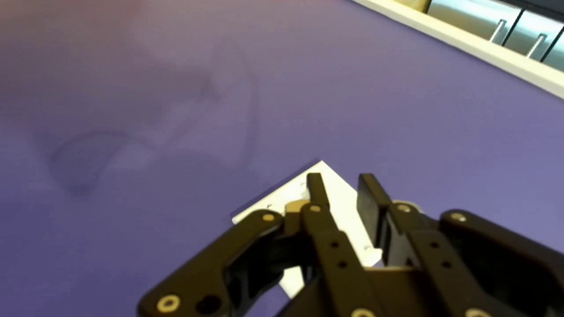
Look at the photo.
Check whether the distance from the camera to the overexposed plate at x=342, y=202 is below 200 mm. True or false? false
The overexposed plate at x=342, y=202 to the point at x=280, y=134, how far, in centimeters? about 11.2 cm
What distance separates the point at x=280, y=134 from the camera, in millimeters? about 394 mm
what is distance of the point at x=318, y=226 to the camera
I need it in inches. about 4.4 in
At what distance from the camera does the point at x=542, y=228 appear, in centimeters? about 35.4 cm
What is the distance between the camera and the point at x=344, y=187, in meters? about 0.361 m
